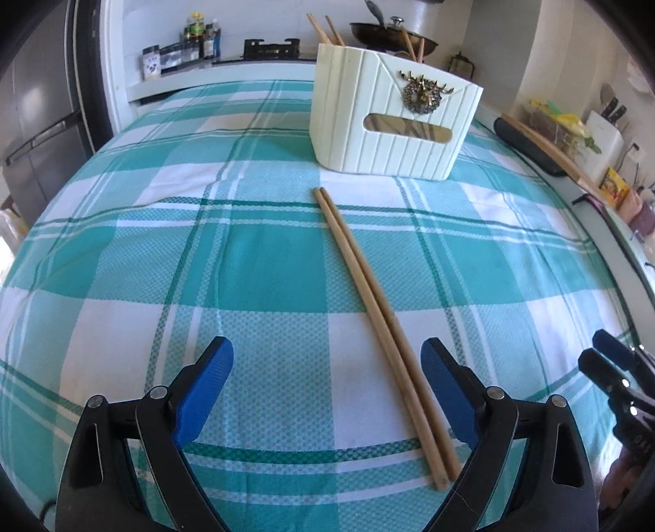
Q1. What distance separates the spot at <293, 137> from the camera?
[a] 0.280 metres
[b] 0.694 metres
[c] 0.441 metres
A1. [a] 0.280 metres

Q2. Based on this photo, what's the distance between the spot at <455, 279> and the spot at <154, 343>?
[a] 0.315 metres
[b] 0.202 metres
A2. [b] 0.202 metres

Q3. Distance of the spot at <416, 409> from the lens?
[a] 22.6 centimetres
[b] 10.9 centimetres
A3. [b] 10.9 centimetres

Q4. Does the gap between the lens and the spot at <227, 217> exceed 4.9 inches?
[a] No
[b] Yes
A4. [b] Yes

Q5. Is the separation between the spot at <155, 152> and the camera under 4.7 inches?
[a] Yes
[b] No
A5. [b] No

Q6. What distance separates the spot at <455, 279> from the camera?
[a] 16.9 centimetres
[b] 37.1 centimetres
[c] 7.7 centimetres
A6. [a] 16.9 centimetres

